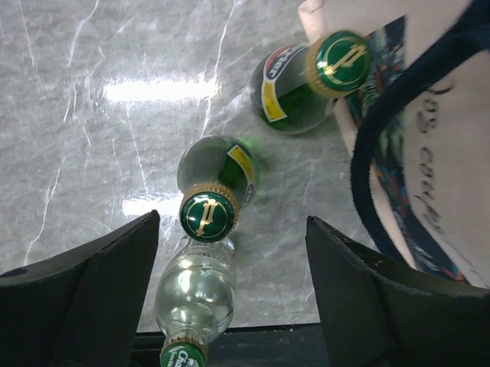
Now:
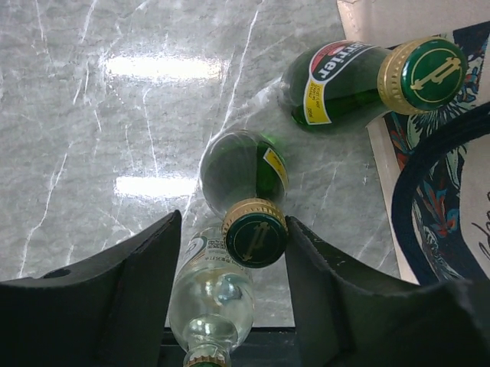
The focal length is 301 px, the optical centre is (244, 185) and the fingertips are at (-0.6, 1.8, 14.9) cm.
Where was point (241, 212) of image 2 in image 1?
[192, 193]
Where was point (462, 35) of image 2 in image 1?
[389, 29]
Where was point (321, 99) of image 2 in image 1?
[274, 96]
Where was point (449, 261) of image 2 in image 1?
[416, 241]
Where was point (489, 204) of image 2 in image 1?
[421, 175]
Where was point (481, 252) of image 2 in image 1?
[427, 222]
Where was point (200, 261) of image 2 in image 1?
[182, 258]
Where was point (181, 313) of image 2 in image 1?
[164, 303]
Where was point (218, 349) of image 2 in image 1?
[197, 334]
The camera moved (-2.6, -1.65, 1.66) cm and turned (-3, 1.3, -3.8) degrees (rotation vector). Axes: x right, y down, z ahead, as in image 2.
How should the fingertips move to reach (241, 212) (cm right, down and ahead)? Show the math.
Same point in image 1: (192, 193)
Lens distortion: small
Corrected for the turn = (192, 193) rotated by (3, -1.3, 3.8) degrees = (185, 174)
Shift in x = 185 - 241 = -56 px
Pixels from centre = 185 - 244 = -59 px
Depth = (focal length × move right - pixels from centre × move ahead) / shift = (301 × (-2.6) - (-59) × 1.66) / (-56) = (-782.6 - (-97.94)) / (-56) = -684.66 / (-56) = 12.2 cm
Right of the camera = (x - centre x) × depth / focal length = (241 - 244) × 12.2 / 301 = -0.1 cm
Down from the camera = (y - centre y) × depth / focal length = (212 - 185) × 12.2 / 301 = 1.1 cm
Offset = (right, down, depth) - fingertips = (-0.1, 1.1, 12.2) - (-0.6, 1.8, 14.9) = (0.5, -0.7, -2.7) cm
If I closed now, would that point be between the fingertips? no
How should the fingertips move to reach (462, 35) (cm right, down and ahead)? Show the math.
Same point in image 1: (389, 29)
Lens distortion: small
Corrected for the turn = (389, 29) rotated by (3, -1.3, 3.8) degrees = (395, 20)
Shift in x = 395 - 462 = -67 px
Pixels from centre = 395 - 244 = 151 px
Depth = (focal length × move right - pixels from centre × move ahead) / shift = (301 × (-2.6) - 151 × 1.66) / (-67) = (-782.6 - 250.66) / (-67) = -1033.26 / (-67) = 15.4 cm
Right of the camera ≈ 11.3 cm
Down from the camera ≈ -7.8 cm
Offset = (right, down, depth) - fingertips = (11.3, -7.8, 15.4) - (-0.6, 1.8, 14.9) = (11.9, -9.6, 0.5) cm
If I closed now, would that point be between the fingertips? no
